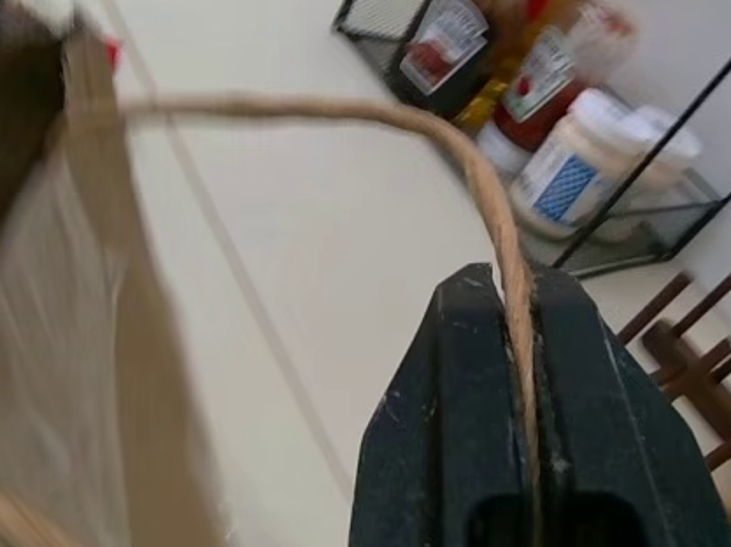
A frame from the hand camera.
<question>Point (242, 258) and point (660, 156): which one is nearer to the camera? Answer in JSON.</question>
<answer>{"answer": "point (242, 258)"}</answer>
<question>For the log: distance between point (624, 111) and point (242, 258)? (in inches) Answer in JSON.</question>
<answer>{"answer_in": 11.0}</answer>
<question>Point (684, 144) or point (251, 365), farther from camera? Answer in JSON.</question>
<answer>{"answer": "point (684, 144)"}</answer>
